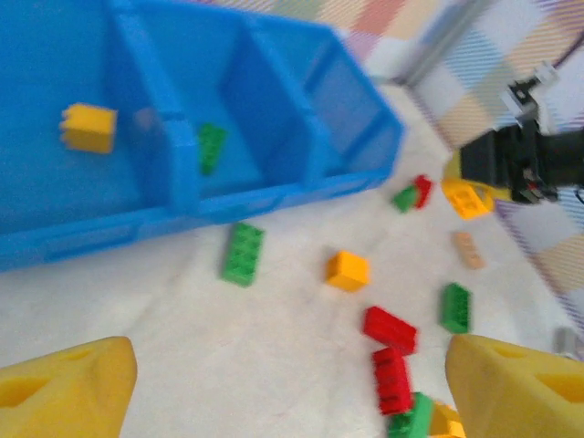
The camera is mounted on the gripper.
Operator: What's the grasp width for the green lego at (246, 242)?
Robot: 0.032 m
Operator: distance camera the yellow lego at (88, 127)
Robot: 0.348 m
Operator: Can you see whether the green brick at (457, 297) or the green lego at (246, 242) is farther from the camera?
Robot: The green brick
